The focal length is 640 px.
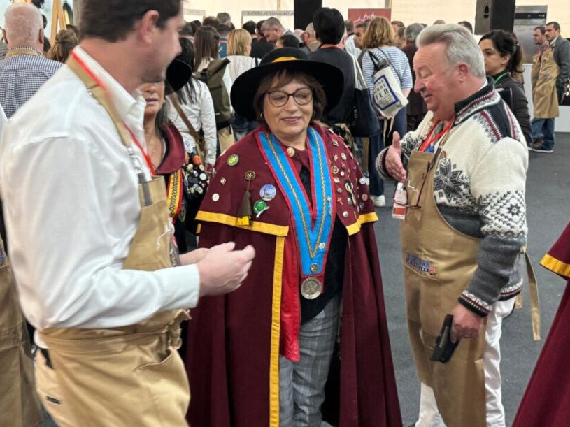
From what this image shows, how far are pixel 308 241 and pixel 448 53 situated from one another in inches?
29.8

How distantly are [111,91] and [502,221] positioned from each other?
1.20m

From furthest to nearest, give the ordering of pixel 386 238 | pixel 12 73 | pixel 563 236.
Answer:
pixel 386 238, pixel 12 73, pixel 563 236

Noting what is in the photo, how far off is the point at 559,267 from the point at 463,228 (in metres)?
0.35

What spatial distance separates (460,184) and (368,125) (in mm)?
2785

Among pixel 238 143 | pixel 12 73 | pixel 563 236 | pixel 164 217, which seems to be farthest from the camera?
pixel 12 73

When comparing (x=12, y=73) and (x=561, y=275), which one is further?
(x=12, y=73)

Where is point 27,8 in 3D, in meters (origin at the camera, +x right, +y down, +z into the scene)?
(-1.37, -1.09, 3.35)

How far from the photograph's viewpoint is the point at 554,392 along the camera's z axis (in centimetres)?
180

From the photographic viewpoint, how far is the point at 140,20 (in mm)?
1212

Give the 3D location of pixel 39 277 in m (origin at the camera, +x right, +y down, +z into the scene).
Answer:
(-0.44, 0.12, 1.14)

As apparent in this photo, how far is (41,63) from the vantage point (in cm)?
308

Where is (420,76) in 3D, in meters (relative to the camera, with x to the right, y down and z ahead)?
(0.46, -0.46, 2.16)

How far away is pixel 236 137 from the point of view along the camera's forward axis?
6304 millimetres

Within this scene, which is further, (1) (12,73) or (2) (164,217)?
(1) (12,73)

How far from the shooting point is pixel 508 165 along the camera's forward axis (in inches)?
75.5

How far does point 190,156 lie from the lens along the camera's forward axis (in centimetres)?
251

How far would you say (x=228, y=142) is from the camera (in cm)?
542

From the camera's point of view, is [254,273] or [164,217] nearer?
[164,217]

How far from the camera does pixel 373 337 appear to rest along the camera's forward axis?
87.7 inches

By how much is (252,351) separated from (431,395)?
914mm

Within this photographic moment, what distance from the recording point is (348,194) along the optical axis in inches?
83.9

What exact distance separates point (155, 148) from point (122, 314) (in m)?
1.17
